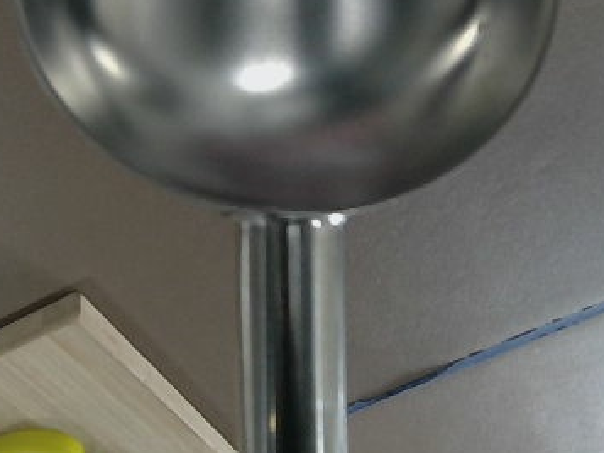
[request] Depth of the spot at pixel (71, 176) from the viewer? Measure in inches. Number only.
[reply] 13.0
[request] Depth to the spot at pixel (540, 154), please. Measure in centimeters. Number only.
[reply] 38.1
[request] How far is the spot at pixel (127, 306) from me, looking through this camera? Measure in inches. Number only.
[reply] 15.4
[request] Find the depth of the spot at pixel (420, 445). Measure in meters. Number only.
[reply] 0.536
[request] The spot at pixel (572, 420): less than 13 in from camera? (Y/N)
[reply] N.
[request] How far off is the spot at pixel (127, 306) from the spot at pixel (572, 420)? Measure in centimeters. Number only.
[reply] 32.3
